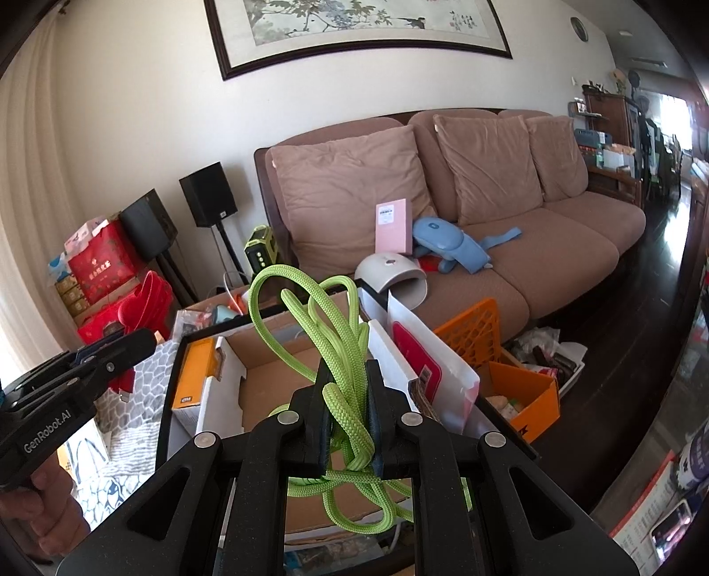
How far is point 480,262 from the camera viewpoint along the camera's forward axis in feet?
2.344

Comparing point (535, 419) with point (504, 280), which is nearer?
point (535, 419)

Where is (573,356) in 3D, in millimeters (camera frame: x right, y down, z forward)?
(782, 212, 690)

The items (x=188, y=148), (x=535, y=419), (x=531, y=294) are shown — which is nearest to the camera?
(x=535, y=419)

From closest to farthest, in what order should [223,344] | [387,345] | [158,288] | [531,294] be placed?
1. [158,288]
2. [387,345]
3. [223,344]
4. [531,294]

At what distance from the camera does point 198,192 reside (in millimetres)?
838

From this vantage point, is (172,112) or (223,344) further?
(172,112)

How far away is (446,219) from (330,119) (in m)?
0.662

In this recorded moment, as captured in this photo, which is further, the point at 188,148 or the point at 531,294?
the point at 188,148

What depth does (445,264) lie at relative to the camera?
780 mm

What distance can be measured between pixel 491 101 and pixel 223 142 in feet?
4.768

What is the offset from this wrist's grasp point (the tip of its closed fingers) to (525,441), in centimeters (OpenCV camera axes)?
(12.6, 6.8, 1.4)

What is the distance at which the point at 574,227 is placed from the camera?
2.586 feet

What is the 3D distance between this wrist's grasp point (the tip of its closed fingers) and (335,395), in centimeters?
4.3

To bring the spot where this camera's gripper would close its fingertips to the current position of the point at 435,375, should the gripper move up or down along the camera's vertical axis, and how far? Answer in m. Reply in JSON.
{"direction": "down", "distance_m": 0.035}

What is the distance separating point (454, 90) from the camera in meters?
1.063

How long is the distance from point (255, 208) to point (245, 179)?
142mm

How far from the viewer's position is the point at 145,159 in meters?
0.853

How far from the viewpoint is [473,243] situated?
2.339ft

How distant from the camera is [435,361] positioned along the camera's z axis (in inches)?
9.04

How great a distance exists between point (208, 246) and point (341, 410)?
1.237 meters

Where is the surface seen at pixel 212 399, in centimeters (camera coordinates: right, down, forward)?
(-12.9, 10.0, 22.7)

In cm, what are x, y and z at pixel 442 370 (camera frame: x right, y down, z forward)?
(8.2, 6.5, 22.1)

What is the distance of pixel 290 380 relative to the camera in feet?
1.007

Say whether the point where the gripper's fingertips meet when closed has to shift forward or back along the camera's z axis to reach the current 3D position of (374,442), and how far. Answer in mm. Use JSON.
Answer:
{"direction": "back", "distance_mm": 50}

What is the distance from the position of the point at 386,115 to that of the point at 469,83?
625 millimetres

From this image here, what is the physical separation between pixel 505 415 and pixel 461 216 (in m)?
0.826
